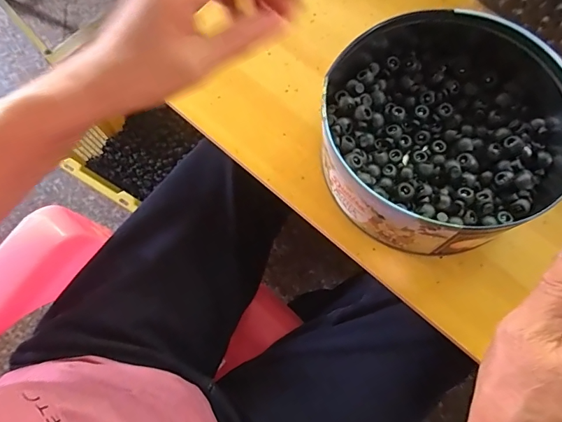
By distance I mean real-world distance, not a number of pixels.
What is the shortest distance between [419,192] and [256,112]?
0.567 ft

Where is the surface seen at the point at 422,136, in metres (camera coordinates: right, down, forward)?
(0.127, -0.067, 0.365)

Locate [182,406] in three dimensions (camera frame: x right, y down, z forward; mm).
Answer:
(-93, 184, 375)

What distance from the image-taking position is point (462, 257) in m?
0.35

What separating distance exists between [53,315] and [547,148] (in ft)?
1.73

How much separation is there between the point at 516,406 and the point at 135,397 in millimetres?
300

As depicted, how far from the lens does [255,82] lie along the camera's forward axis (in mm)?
406

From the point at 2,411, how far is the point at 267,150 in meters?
0.28

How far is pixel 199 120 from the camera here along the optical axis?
0.40m

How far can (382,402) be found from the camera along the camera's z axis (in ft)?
1.31

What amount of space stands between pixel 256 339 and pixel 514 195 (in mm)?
405

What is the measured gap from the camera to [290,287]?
87.1cm

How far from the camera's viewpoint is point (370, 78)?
0.37 metres

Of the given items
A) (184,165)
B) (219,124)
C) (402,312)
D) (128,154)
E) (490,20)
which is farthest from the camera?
(128,154)

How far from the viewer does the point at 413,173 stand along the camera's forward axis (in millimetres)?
356

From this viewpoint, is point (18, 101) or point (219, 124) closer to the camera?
point (18, 101)

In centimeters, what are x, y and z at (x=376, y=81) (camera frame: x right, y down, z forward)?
(8.5, -11.6, 36.7)

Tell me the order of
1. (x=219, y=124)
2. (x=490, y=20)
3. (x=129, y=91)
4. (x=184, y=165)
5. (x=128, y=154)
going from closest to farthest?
(x=129, y=91) → (x=490, y=20) → (x=219, y=124) → (x=184, y=165) → (x=128, y=154)

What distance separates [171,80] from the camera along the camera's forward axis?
0.835ft

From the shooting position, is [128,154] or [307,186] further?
[128,154]

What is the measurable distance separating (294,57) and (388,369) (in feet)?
1.09

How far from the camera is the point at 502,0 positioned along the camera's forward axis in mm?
399

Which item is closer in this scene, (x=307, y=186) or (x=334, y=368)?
(x=307, y=186)
